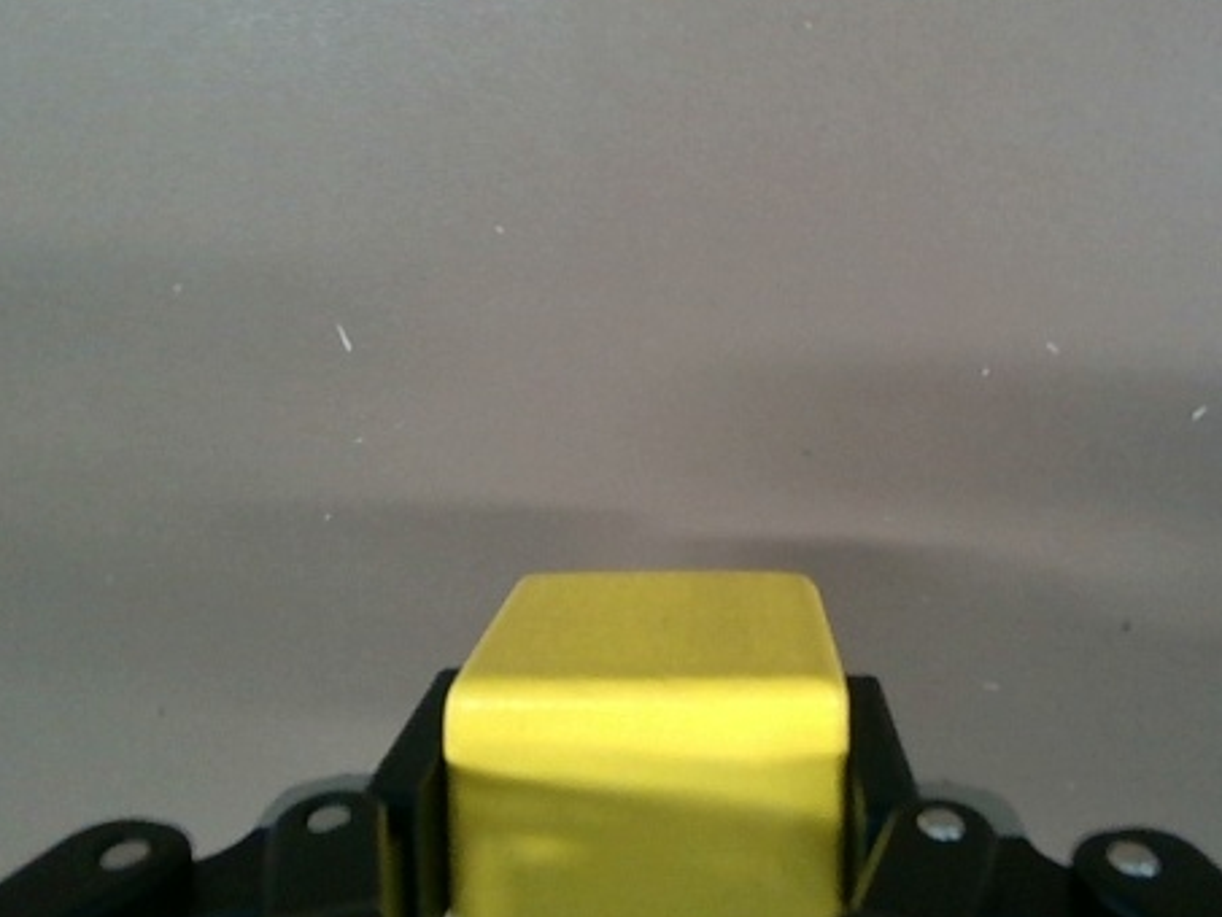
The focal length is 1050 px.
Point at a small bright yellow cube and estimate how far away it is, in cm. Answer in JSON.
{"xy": [648, 724], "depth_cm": 12.9}
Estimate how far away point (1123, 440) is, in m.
0.23
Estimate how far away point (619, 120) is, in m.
0.22
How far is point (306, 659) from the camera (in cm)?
24.9
